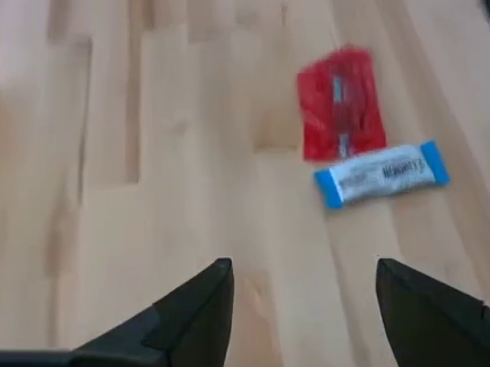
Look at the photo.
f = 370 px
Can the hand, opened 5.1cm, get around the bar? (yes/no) yes
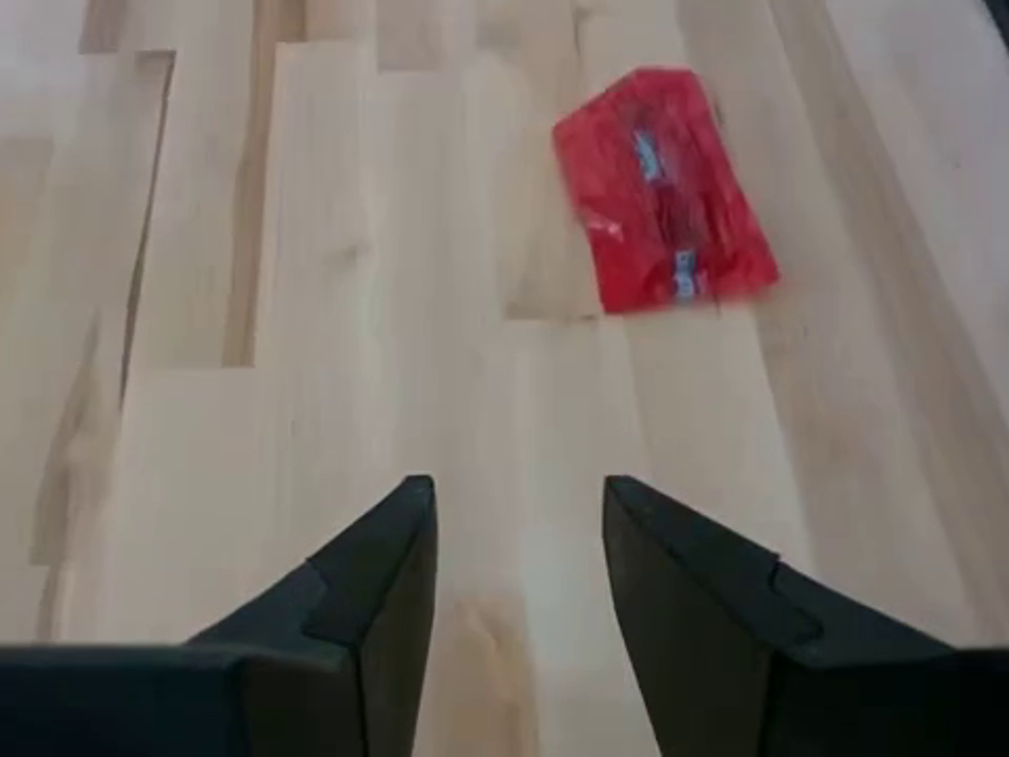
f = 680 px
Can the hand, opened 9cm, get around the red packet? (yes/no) yes
